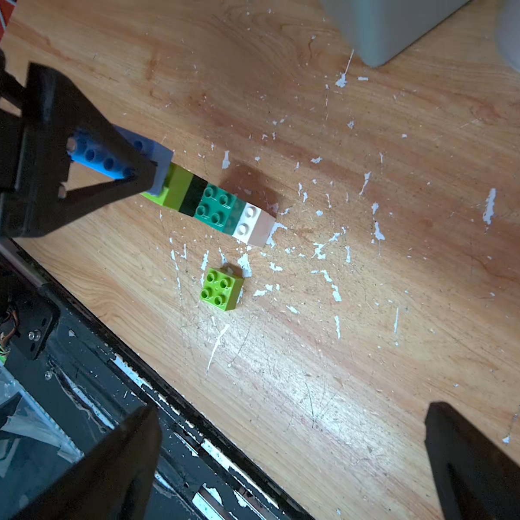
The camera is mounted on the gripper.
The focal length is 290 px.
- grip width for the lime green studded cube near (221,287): 3.6 cm
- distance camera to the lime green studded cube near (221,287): 28.3 cm
